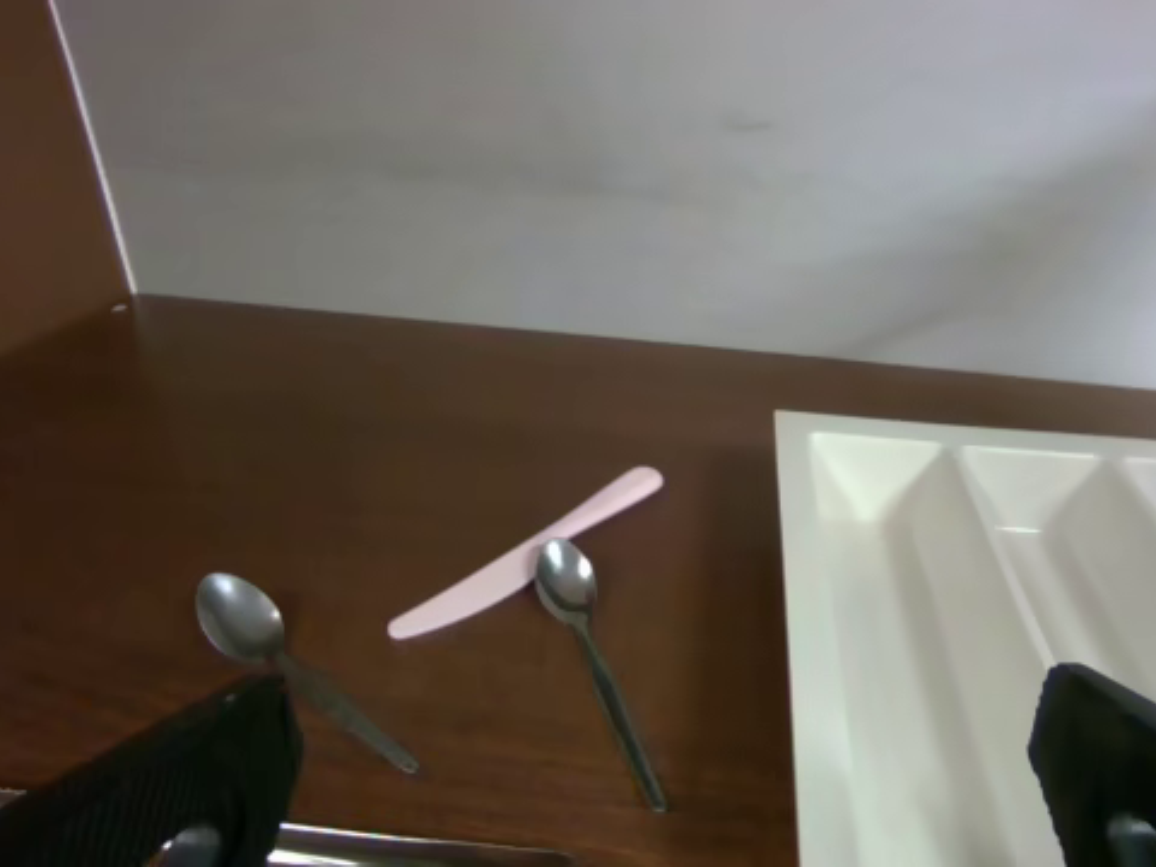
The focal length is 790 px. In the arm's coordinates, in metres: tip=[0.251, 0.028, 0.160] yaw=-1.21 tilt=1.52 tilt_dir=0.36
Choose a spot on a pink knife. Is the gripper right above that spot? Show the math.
Pink knife: at (528, 559)
Spot straight below the gripper: below the picture
Gap right in the picture ≈ -0.062 m
Gap up in the picture ≈ 0.237 m
Picture right, in the arm's axes = (cos(yaw), sin(yaw)) = (cos(-1.21), sin(-1.21)) = (0.353, -0.936)
Picture up, in the arm's axes = (-sin(yaw), cos(yaw)) = (0.936, 0.353)
Move = gap right × picture right + gap up × picture up = -0.062 × (0.353, -0.936) + 0.237 × (0.936, 0.353) = (0.200, 0.142) m
Goal = tip + move = (0.251, 0.028) + (0.200, 0.142) = (0.451, 0.170) m
Distance to move = √(0.200² + 0.142²) = 0.245 m
Lined up (within 0.02 m)? 0.245 ≥ 0.02, so no
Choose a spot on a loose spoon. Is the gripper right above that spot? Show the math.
Loose spoon: at (600, 663)
Spot straight below the gripper: below the picture
Gap right in the picture ≈ -0.021 m
Gap up in the picture ≈ 0.173 m
Picture right, in the arm's axes = (cos(yaw), sin(yaw)) = (cos(-1.21), sin(-1.21)) = (0.353, -0.936)
Picture up, in the arm's axes = (-sin(yaw), cos(yaw)) = (0.936, 0.353)
Move = gap right × picture right + gap up × picture up = -0.021 × (0.353, -0.936) + 0.173 × (0.936, 0.353) = (0.155, 0.081) m
Goal = tip + move = (0.251, 0.028) + (0.155, 0.081) = (0.406, 0.109) m
Distance to move = √(0.155² + 0.081²) = 0.175 m
Lined up (within 0.02 m)? 0.175 ≥ 0.02, so no
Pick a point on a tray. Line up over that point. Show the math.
Tray: at (863, 579)
Spot straight below the gripper: below the picture
Gap right in the picture ≈ 0.103 m
Gap up in the picture ≈ 0.238 m
Picture right, in the arm's axes = (cos(yaw), sin(yaw)) = (cos(-1.21), sin(-1.21)) = (0.353, -0.936)
Picture up, in the arm's axes = (-sin(yaw), cos(yaw)) = (0.936, 0.353)
Move = gap right × picture right + gap up × picture up = 0.103 × (0.353, -0.936) + 0.238 × (0.936, 0.353) = (0.259, -0.012) m
Goal = tip + move = (0.251, 0.028) + (0.259, -0.012) = (0.510, 0.016) m
Distance to move = √(0.259² + (-0.012)²) = 0.259 m
Lined up to begin with (within 0.02 m)? 0.259 ≥ 0.02, so no
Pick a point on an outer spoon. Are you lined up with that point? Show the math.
Outer spoon: at (239, 615)
Spot straight below the gripper: below the picture
Gap right in the picture ≈ -0.171 m
Gap up in the picture ≈ 0.176 m
Picture right, in the arm's axes = (cos(yaw), sin(yaw)) = (cos(-1.21), sin(-1.21)) = (0.353, -0.936)
Picture up, in the arm's axes = (-sin(yaw), cos(yaw)) = (0.936, 0.353)
Move = gap right × picture right + gap up × picture up = -0.171 × (0.353, -0.936) + 0.176 × (0.936, 0.353) = (0.104, 0.222) m
Goal = tip + move = (0.251, 0.028) + (0.104, 0.222) = (0.355, 0.250) m
Distance to move = √(0.104² + 0.222²) = 0.245 m
Lined up (within 0.02 m)? 0.245 ≥ 0.02, so no
